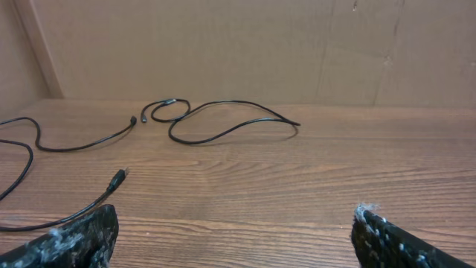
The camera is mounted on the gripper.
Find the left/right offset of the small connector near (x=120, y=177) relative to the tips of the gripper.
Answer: left: 18.0 cm
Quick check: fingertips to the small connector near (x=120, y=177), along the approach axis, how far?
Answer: 22.7 cm
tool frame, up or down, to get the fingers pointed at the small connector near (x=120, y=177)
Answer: down
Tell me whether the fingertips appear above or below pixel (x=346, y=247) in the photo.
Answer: above
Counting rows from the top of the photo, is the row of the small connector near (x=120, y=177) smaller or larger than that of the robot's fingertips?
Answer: smaller
